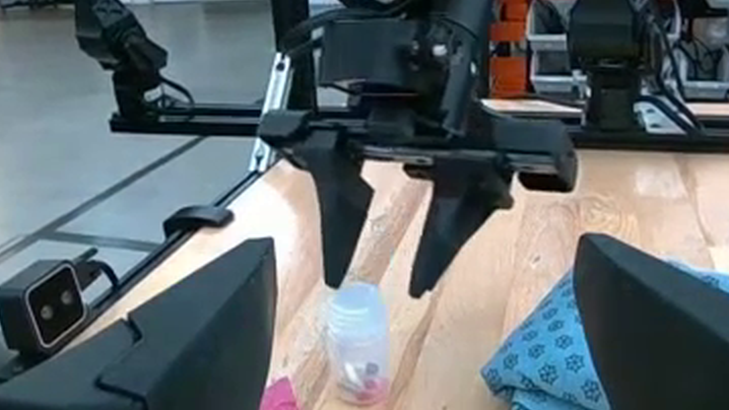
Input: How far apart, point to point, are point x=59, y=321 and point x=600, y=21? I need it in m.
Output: Approx. 0.553 m.
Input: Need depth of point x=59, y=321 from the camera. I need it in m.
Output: Approx. 0.435 m.
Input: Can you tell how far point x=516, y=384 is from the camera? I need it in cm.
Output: Approx. 34.0 cm.
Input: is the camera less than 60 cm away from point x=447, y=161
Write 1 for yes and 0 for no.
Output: 1
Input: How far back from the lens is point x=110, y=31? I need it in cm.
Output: Approx. 79.7 cm.
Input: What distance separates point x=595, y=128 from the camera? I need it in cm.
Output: Approx. 70.4 cm.
